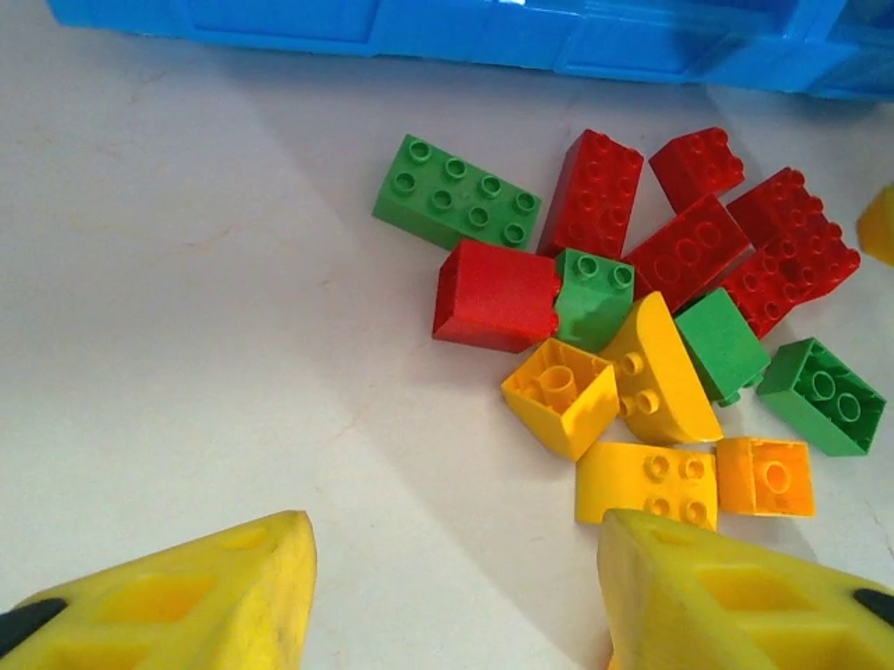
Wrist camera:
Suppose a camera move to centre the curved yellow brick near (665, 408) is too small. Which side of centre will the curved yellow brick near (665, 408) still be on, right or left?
Right.

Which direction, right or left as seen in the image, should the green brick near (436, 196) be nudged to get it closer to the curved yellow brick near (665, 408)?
Right.

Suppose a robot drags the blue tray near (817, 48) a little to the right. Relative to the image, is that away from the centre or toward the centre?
Away from the centre.

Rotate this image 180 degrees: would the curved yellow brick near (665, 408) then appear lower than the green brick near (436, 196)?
No.

